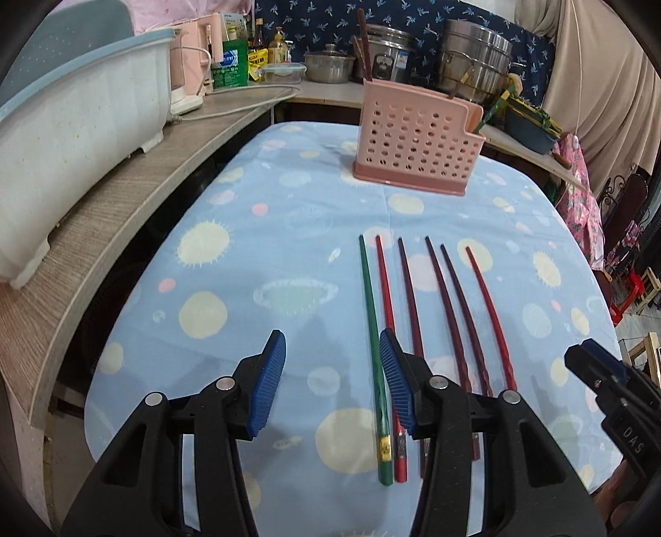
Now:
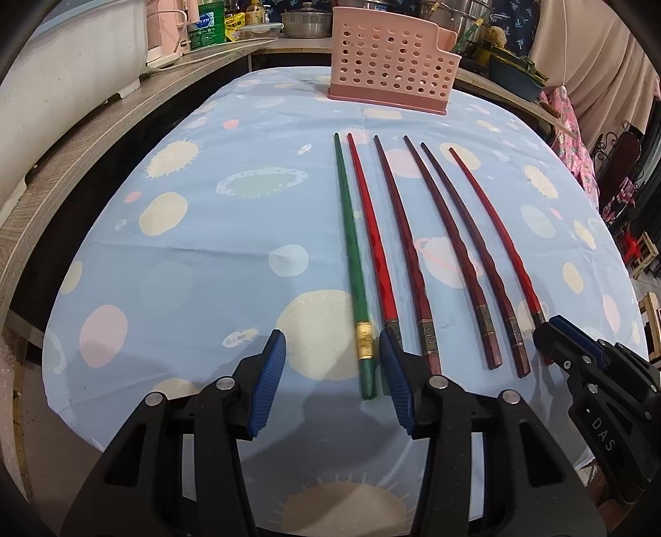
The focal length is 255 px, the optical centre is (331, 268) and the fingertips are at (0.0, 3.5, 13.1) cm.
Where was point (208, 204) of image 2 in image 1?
[247, 314]
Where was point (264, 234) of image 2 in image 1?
[302, 355]
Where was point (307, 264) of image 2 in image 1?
[339, 386]
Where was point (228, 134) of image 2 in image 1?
[258, 223]
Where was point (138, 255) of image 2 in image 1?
[182, 357]
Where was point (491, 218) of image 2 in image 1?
[494, 327]
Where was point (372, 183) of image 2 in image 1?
[395, 298]
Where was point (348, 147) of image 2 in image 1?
[375, 253]
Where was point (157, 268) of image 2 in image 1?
[205, 375]
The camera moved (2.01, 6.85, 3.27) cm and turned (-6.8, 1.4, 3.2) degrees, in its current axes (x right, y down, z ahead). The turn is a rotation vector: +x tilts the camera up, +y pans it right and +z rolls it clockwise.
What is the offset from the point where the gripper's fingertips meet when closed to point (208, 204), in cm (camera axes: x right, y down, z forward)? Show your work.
Match in image 1: (247, 314)
Lens distortion: too large to triangulate
Depth ≈ 17.6 cm
Right of the camera ≈ -9.5 cm
Down from the camera ≈ -4.9 cm
From the fingertips = (right, down, depth) − fingertips = (-9.5, -4.9, 17.6) − (0.0, 3.5, 13.1) = (-9.5, -8.4, 4.5) cm
Would the fingertips close on that exact spot? no
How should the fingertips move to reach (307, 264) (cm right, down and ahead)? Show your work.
Match in image 1: (339, 386)
Lens distortion: too large to triangulate
Depth ≈ 15.2 cm
Right of the camera = (x − centre x) × depth ÷ focal length = (307 − 331) × 15.2 ÷ 255 = -1.4 cm
Down from the camera = (y − centre y) × depth ÷ focal length = (264 − 268) × 15.2 ÷ 255 = -0.2 cm
From the fingertips = (right, down, depth) − fingertips = (-1.4, -0.2, 15.2) − (0.0, 3.5, 13.1) = (-1.4, -3.7, 2.1) cm
Would the fingertips close on that exact spot? no
